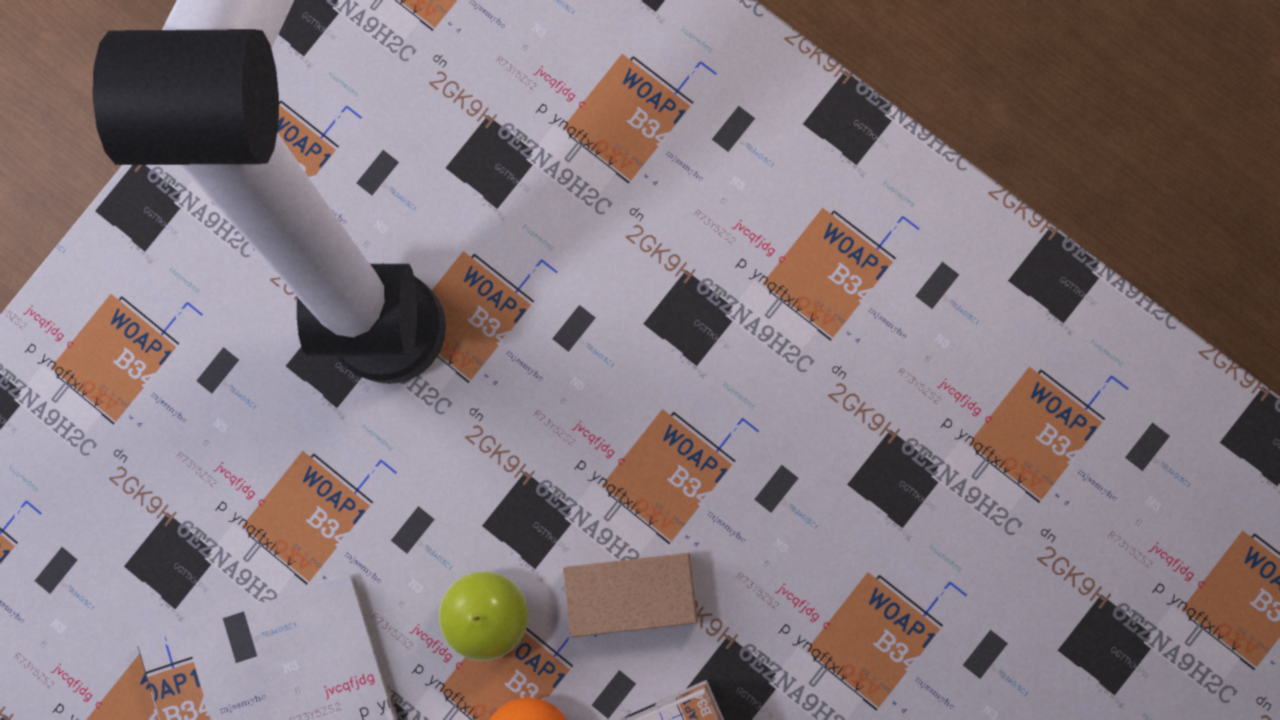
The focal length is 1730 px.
The real-world distance between the box at (630, 595) and pixel (770, 677) is approximately four inches.
From the lens, pixel (770, 677) is about forty-seven inches away.
Measured from the camera, pixel (307, 635) is forty-seven inches away.
From where the picture was taken, the box at (630, 595) is about forty-six inches away.
The distance from pixel (304, 8) to pixel (519, 603) is eighteen inches.
Pixel (519, 603) sits forty-six inches from the camera.
